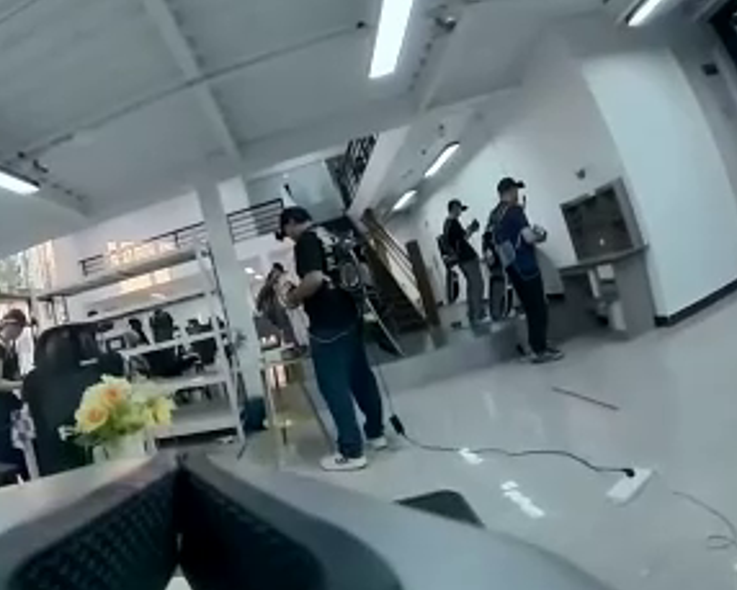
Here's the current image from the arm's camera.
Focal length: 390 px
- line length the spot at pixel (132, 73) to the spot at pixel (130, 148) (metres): 1.079
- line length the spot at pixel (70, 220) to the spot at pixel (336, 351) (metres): 3.583
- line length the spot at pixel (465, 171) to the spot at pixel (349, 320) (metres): 3.921
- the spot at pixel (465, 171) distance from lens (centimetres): 564.6
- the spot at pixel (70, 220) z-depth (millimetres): 3547
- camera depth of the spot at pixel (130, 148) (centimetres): 293.1
